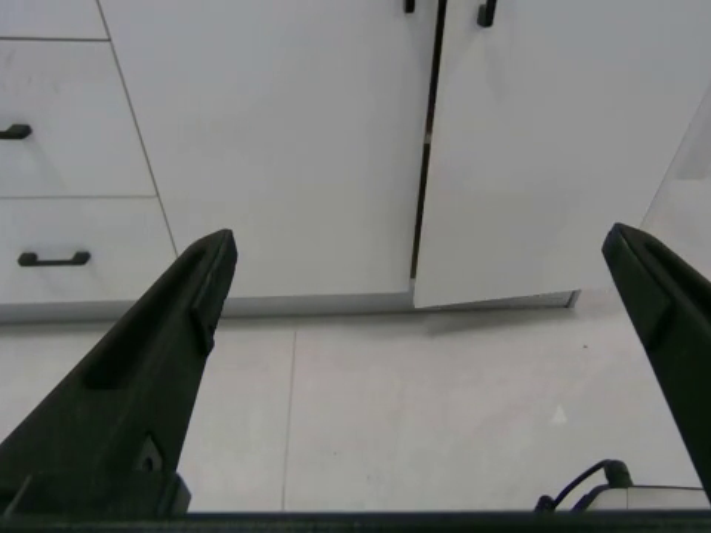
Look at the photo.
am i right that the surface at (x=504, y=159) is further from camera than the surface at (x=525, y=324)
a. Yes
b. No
b
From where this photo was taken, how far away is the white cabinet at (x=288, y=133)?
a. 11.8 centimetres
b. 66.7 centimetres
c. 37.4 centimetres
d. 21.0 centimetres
b
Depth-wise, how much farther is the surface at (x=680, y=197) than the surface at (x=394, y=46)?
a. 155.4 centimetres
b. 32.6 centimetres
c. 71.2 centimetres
c
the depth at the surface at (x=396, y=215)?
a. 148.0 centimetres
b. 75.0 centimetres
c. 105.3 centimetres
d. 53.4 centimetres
b
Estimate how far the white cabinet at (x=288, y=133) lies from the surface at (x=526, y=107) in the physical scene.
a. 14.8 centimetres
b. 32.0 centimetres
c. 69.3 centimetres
b
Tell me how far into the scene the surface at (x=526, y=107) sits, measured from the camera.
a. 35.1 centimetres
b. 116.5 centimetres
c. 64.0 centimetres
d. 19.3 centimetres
c
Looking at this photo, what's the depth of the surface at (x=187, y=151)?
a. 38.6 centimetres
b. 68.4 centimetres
b
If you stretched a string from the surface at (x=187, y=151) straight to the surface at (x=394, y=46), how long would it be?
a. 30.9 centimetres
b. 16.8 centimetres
a
